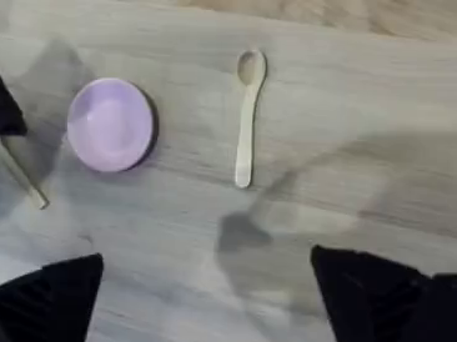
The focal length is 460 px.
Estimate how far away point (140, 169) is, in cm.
39.9
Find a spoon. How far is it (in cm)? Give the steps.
Position in the image: (251, 70)
Opposite edges: (249, 185), (252, 50)
Size in the image = sqrt((252 - 249)^2 + (185 - 50)^2) = 135 px
Actual size ≈ 10.7 cm
Depth = focal length * actual size / size in the image = 460 * 10.7 / 135 = 36.5 cm
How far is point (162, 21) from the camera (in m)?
0.38
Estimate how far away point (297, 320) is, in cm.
37.9
